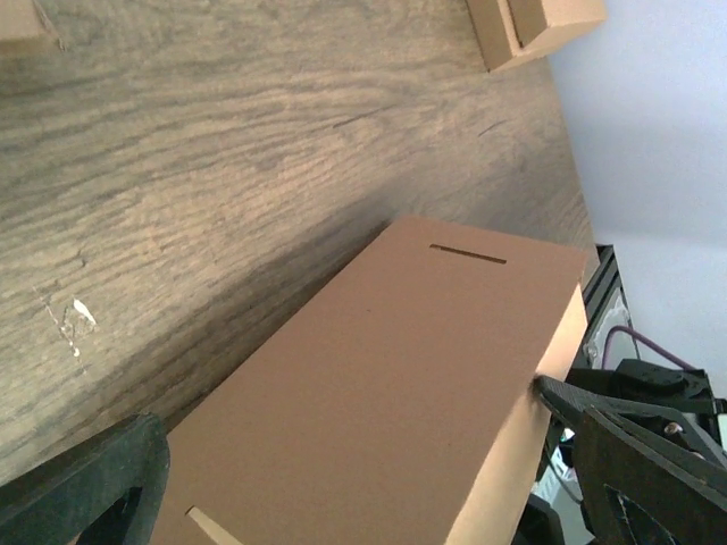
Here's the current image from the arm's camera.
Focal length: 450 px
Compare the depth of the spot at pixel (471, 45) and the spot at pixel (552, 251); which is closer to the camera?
the spot at pixel (552, 251)
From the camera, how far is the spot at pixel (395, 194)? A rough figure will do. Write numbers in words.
thirty-four centimetres
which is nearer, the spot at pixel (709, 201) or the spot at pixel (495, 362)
the spot at pixel (495, 362)
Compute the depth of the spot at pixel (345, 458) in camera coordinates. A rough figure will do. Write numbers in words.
sixteen centimetres
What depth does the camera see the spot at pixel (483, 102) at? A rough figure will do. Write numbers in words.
forty-five centimetres
